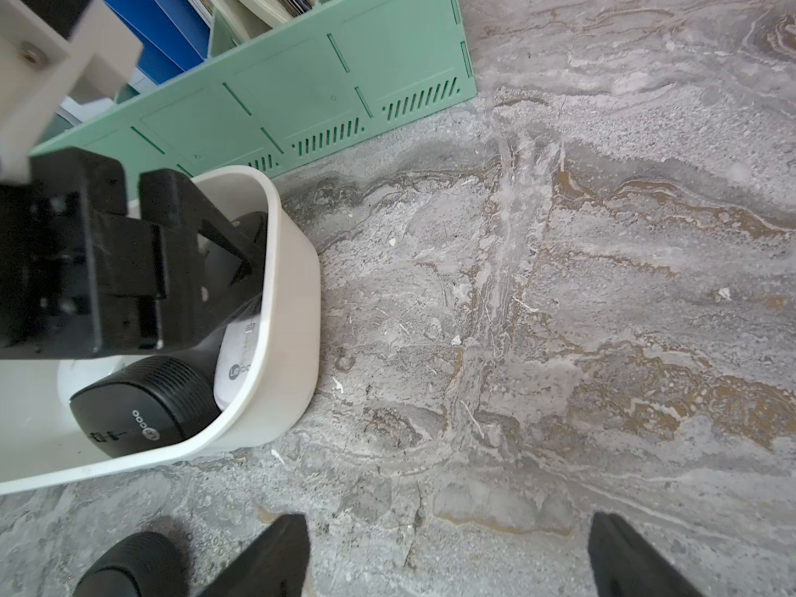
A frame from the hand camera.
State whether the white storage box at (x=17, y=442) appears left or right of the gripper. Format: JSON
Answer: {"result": "left"}
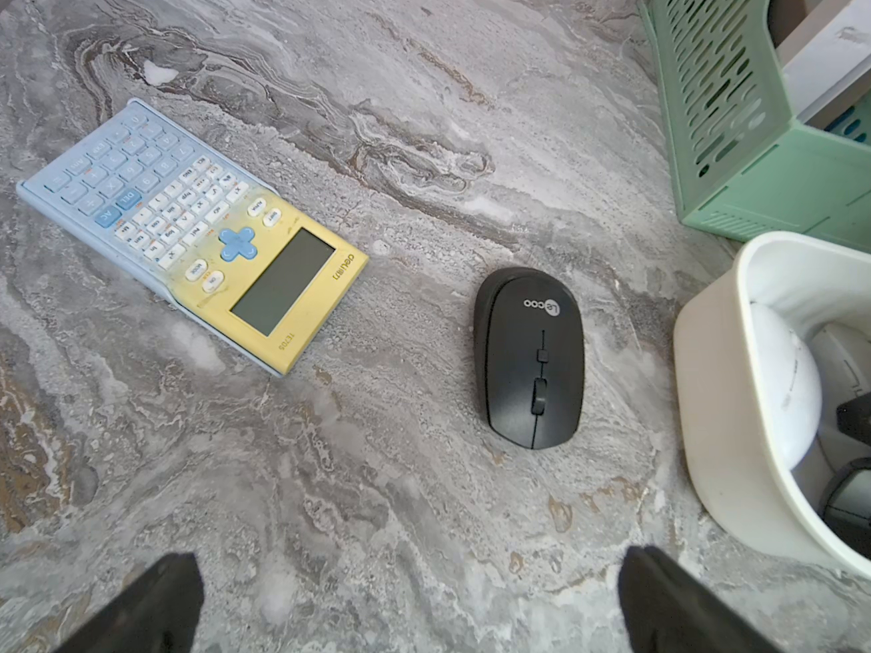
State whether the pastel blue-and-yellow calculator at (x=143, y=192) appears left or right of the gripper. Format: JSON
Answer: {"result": "left"}
